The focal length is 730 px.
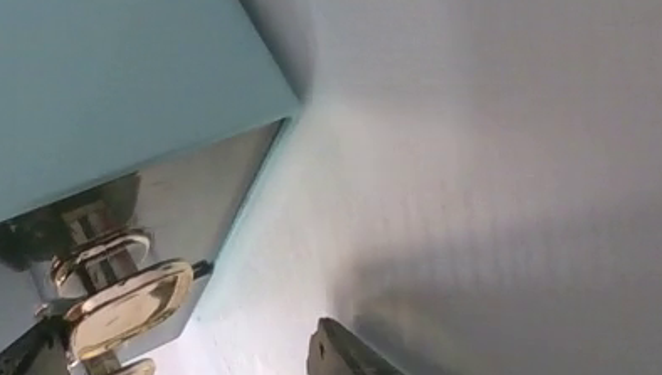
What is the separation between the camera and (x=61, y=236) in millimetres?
114

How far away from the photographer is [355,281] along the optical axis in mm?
138

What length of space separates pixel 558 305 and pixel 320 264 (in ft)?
0.20

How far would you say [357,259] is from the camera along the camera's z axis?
0.13 m

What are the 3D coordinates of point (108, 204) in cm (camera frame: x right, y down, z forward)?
(-3.6, 0.3, 11.4)

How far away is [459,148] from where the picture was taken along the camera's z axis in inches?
3.92

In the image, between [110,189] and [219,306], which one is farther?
[219,306]

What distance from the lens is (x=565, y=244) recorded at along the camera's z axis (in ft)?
0.29

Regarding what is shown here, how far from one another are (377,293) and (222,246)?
6.0 centimetres

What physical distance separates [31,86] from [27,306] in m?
0.05

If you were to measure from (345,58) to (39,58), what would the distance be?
0.156 feet

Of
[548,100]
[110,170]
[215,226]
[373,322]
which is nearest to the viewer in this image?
[548,100]

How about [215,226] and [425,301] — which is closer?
[425,301]

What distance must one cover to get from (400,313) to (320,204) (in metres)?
0.03

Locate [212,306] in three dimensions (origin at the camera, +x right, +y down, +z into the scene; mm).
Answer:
(-38, 38, 227)

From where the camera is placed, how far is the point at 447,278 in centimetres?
11.2

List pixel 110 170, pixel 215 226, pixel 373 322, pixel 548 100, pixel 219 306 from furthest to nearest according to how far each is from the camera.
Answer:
pixel 219 306
pixel 215 226
pixel 373 322
pixel 110 170
pixel 548 100

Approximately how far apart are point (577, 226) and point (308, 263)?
0.07 m

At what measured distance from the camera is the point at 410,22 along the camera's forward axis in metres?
0.10

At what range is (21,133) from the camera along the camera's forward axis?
103 mm

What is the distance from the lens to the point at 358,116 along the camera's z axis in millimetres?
117

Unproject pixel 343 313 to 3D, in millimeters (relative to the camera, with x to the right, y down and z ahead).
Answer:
(2, 25, 146)

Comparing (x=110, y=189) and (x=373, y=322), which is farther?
(x=373, y=322)
